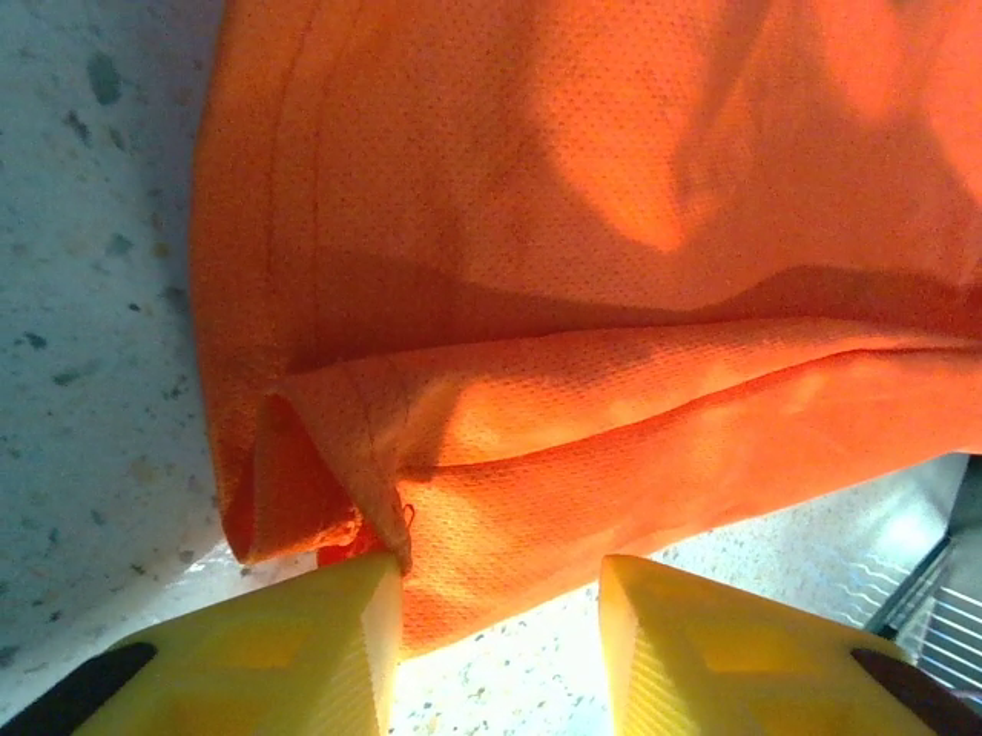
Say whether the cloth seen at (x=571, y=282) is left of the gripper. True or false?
false
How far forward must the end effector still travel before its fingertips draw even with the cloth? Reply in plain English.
5.3 cm ahead.
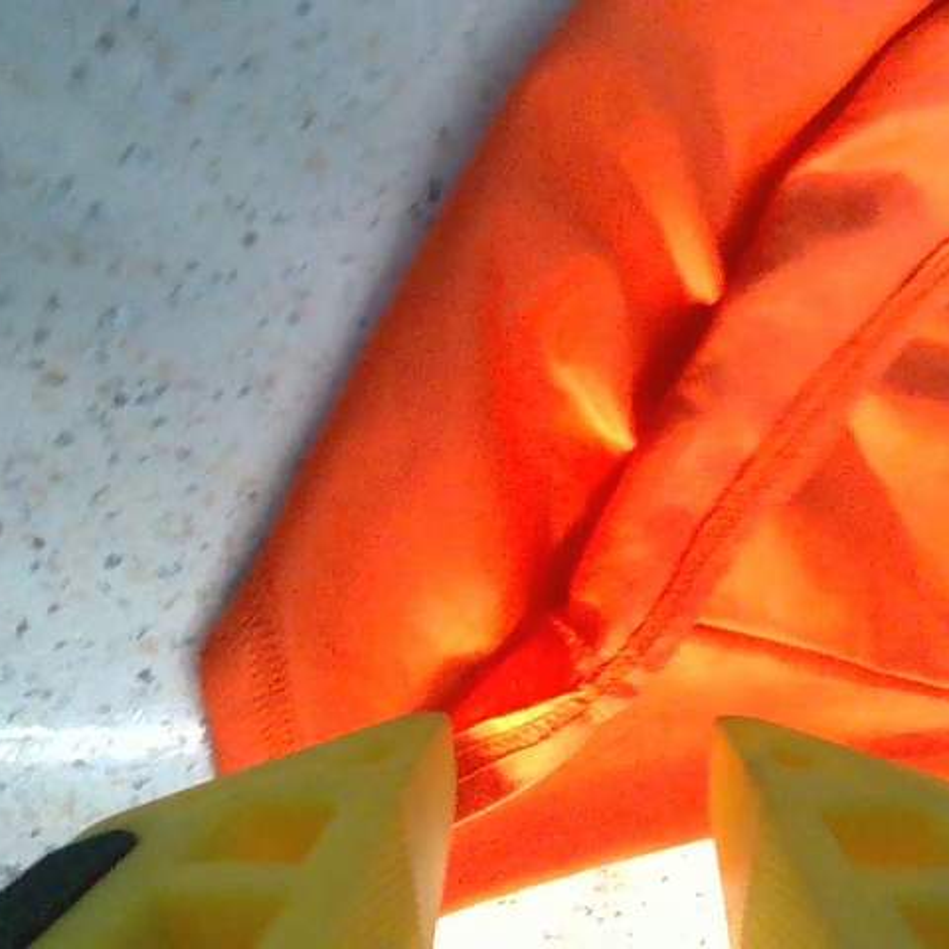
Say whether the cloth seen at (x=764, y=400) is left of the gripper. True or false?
false
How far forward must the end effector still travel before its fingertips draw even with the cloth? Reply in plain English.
12.8 cm ahead.
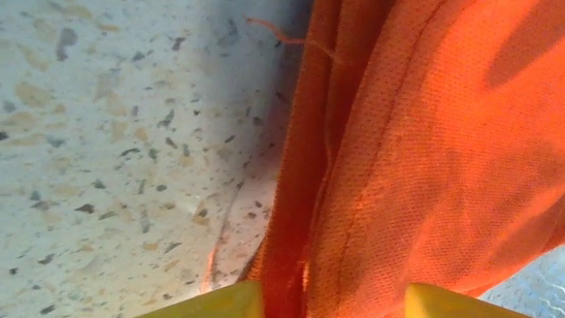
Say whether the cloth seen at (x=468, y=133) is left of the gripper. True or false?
false
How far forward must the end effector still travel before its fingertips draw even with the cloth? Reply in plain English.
4.4 cm ahead.
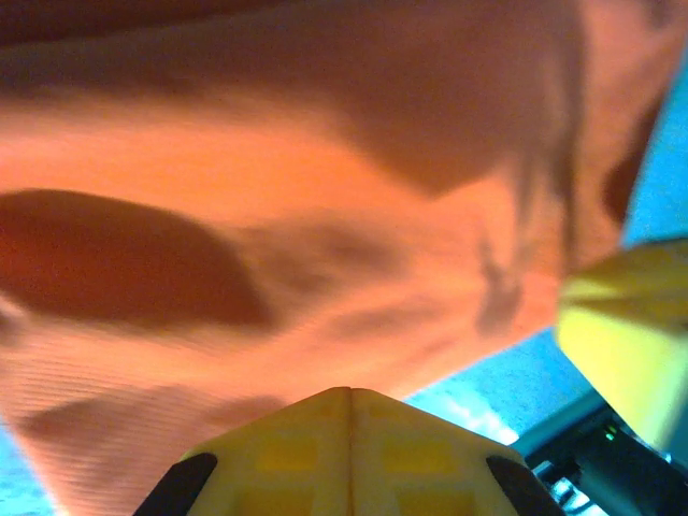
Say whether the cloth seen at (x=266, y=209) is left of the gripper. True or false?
true
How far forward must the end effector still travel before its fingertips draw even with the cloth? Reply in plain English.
3.7 cm ahead.
